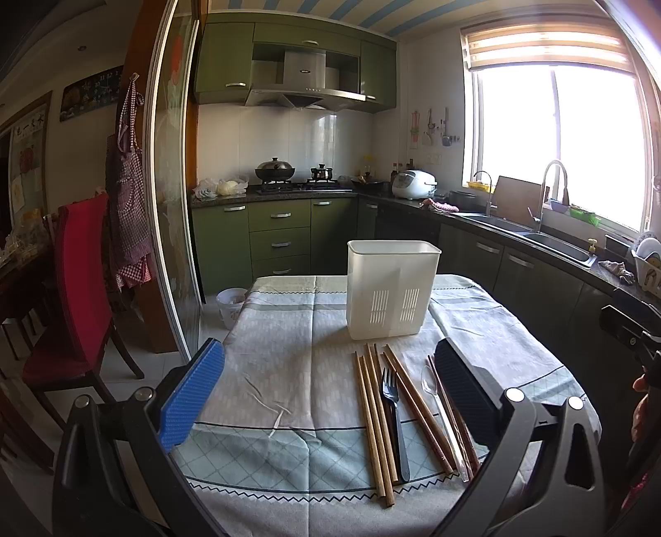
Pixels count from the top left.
- point (136, 230) depth from viewpoint: 88 cm
- nearer item, point (293, 162) vs point (417, 224): Point (417, 224)
- direct distance point (320, 258)–point (486, 189): 139 cm
- point (168, 81) depth (from camera): 70 cm
- point (168, 81) ↔ point (136, 230) distance: 68 cm
- estimated 3D distance, point (417, 224) to point (314, 273): 98 cm
- point (314, 273) distance from viewpoint: 210 cm
- point (486, 189) depth (from camera): 143 cm
